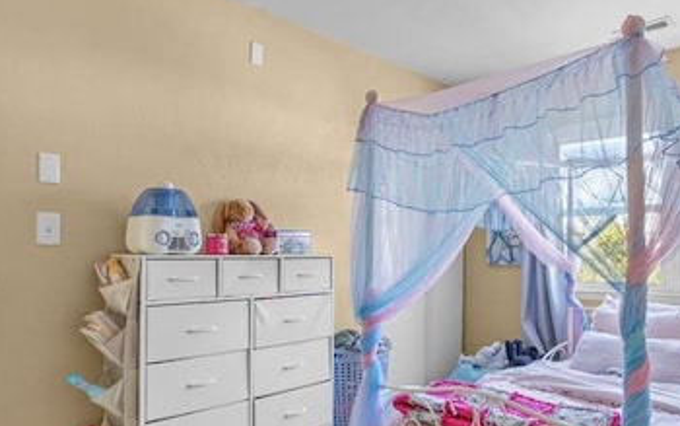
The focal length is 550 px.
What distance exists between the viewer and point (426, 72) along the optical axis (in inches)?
182

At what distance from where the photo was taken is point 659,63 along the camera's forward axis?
1.80 m

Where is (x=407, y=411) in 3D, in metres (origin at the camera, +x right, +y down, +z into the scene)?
(0.31, 0.89, 2.37)

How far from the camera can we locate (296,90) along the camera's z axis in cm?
374

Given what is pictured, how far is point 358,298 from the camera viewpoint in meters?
2.57

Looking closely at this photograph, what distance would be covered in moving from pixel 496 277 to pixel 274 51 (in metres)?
2.63

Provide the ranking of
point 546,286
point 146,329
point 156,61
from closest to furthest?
1. point 146,329
2. point 156,61
3. point 546,286

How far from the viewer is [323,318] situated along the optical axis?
328cm

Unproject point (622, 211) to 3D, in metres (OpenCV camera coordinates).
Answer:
(1.04, -0.01, 1.92)

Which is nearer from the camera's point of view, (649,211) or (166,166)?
(649,211)

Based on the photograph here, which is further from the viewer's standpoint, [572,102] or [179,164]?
[179,164]

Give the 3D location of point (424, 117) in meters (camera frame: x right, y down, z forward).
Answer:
(0.40, -0.43, 2.55)

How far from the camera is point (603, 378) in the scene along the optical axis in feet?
9.34

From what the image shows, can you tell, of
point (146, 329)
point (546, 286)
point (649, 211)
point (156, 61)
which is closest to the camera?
point (649, 211)

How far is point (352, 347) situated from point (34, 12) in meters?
2.51

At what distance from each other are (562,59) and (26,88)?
2.30 metres

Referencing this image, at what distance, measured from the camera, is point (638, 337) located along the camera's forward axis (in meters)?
1.69

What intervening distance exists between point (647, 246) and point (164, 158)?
2.40 m

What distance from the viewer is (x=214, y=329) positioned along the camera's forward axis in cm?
276

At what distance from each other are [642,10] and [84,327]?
3.51 meters

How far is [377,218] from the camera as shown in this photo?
8.50ft

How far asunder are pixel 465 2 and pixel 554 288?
2227 millimetres

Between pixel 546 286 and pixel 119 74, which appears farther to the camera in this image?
pixel 546 286
